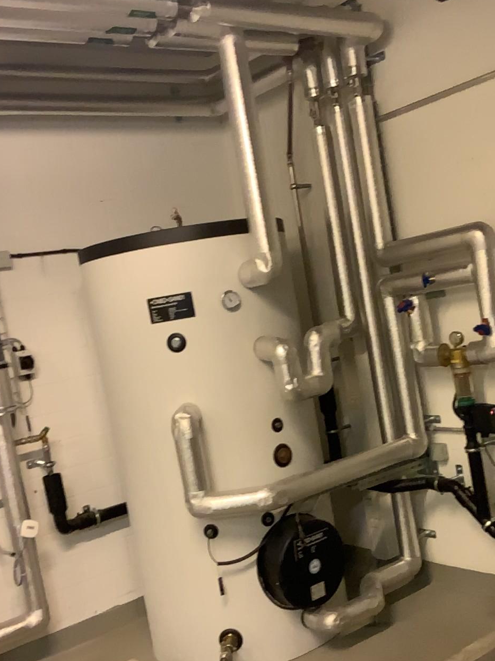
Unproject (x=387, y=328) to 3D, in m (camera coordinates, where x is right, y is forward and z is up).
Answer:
(0.69, 4.15, 0.01)

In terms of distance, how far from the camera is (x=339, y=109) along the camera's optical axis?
13.5 ft

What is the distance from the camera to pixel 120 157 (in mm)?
4769

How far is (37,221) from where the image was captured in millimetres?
4458

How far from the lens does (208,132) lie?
5.05 meters

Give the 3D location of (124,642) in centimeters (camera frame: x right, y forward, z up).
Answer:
(-62, 424, -157)

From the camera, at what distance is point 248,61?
4.59 metres

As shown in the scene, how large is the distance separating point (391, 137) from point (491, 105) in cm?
59

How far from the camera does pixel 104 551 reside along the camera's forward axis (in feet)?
14.9

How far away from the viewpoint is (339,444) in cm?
448

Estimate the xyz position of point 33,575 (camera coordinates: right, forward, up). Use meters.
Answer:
(-1.07, 4.29, -1.23)

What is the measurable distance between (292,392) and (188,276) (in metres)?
0.69

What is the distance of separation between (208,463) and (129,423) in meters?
0.41

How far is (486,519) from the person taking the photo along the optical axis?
3.95 m

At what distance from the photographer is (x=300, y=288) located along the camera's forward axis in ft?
15.0

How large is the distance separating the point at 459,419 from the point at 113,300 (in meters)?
1.67

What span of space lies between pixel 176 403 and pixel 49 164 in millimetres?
1629

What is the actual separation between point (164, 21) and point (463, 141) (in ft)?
4.47
